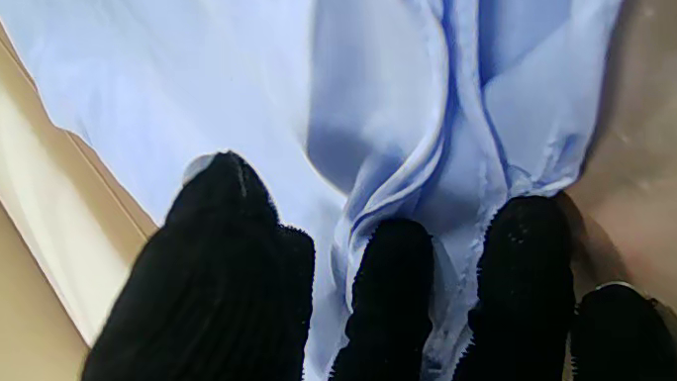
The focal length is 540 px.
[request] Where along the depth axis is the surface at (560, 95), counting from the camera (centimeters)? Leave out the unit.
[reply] 10.8
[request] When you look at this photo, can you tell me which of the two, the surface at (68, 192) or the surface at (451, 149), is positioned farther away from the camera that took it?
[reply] surface at (68, 192)
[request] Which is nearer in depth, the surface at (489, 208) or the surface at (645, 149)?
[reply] surface at (645, 149)
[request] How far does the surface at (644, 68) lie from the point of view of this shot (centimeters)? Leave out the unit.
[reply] 9.8
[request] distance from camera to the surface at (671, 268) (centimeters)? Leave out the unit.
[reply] 10.8
